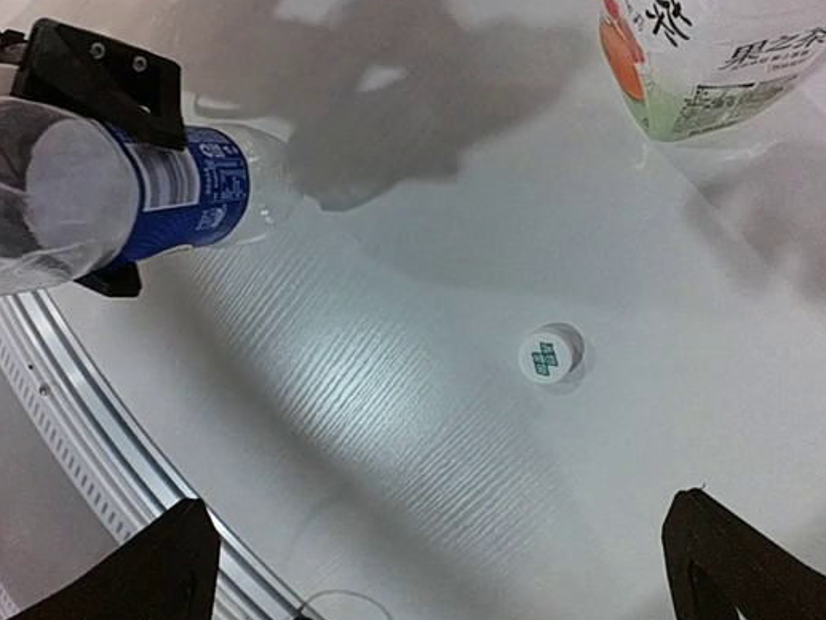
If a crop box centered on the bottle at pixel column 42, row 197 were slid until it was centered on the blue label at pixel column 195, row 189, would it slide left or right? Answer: right
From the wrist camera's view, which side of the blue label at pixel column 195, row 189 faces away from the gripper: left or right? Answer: left
